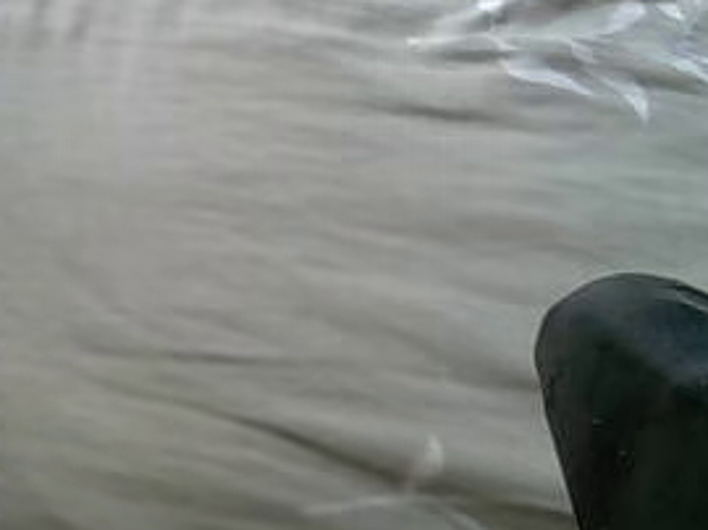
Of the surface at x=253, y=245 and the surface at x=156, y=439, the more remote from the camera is the surface at x=253, y=245.
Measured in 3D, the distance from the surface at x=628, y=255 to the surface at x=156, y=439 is 19 centimetres.
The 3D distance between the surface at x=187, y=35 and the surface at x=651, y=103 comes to 20 centimetres.
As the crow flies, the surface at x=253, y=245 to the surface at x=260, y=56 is 10 centimetres.
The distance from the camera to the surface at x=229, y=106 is 43 centimetres.
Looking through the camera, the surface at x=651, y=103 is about 48 centimetres away.
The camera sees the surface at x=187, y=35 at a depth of 45 centimetres.
